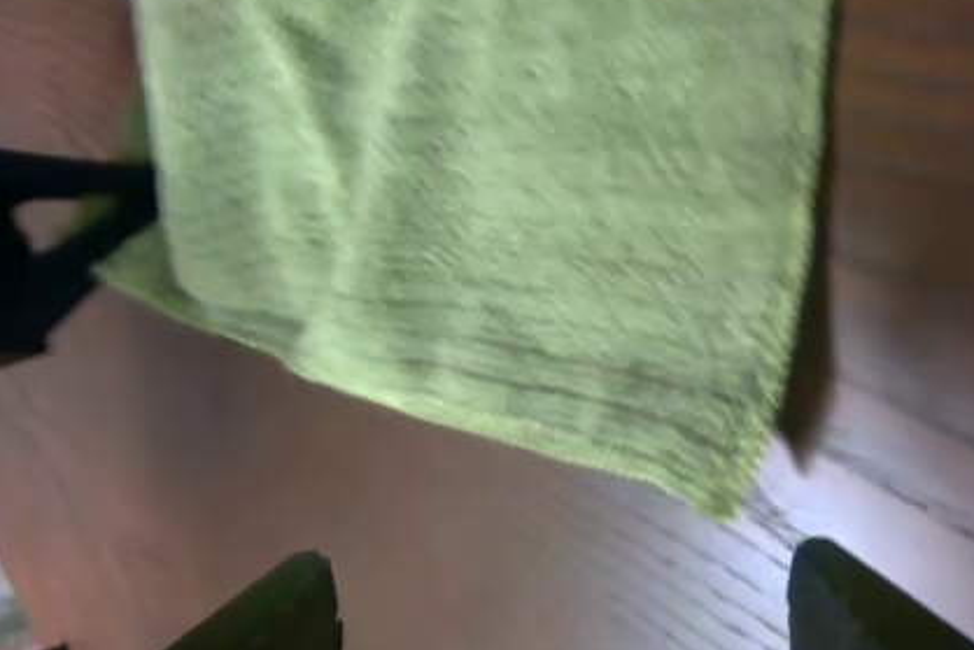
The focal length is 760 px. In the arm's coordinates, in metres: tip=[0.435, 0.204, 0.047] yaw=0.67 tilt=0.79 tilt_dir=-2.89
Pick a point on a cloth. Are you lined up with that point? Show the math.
Cloth: pixel (485, 143)
Spot straight below the gripper: (735, 503)
Offset right in the picture ≈ -0.071 m
Offset up in the picture ≈ 0.067 m
Picture right, in the arm's axes = (cos(yaw), sin(yaw)) = (cos(0.67), sin(0.67)) = (0.784, 0.621)
Picture up, in the arm's axes = (-sin(yaw), cos(yaw)) = (-0.621, 0.784)
Move = offset right × picture right + offset up × picture up = -0.071 × (0.784, 0.621) + 0.067 × (-0.621, 0.784) = (-0.097, 0.008) m
Goal = tip + move = (0.435, 0.204) + (-0.097, 0.008) = (0.338, 0.212) m
Distance to move = √((-0.097)² + 0.008²) = 0.097 m
Lined up (within 0.02 m)? 0.097 ≥ 0.02, so no
